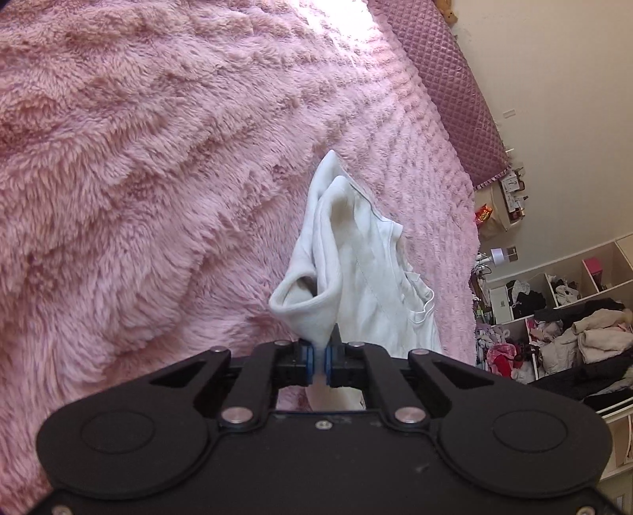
Check whether the distance from the camera to the spot at (93, 282) exceeds 0.05 metres.
A) Yes
B) No
-> A) Yes
Check whether the distance from the camera to the spot at (276, 132) exceeds 0.7 metres.
A) Yes
B) No
-> B) No
Check whether the distance from the camera to the spot at (573, 200) exceeds 3 metres.
A) Yes
B) No
-> B) No
